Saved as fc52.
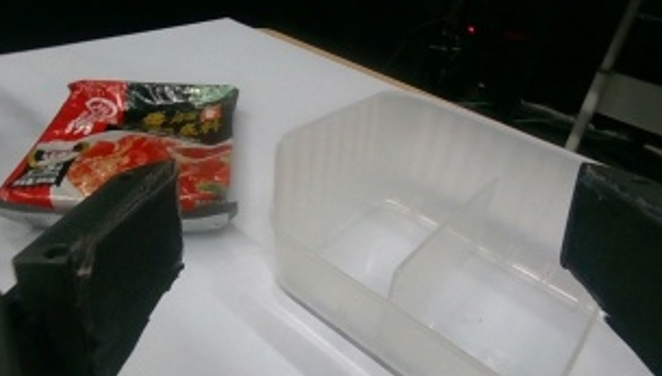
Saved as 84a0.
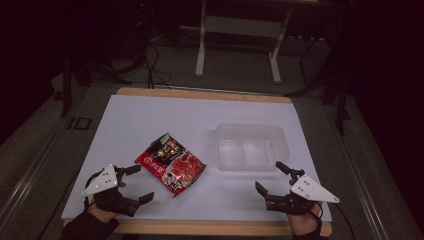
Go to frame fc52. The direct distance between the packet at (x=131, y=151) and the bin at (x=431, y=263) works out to 21.5cm.
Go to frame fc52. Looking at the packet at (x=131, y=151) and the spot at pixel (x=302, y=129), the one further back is the packet at (x=131, y=151).
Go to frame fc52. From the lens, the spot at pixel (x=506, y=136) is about 30.5cm away.
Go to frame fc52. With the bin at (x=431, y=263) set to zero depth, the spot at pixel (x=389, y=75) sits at 157.8cm.
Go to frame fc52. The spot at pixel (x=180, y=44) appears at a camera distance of 62.0cm.
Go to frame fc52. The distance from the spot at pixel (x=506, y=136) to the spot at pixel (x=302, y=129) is 13.5cm.
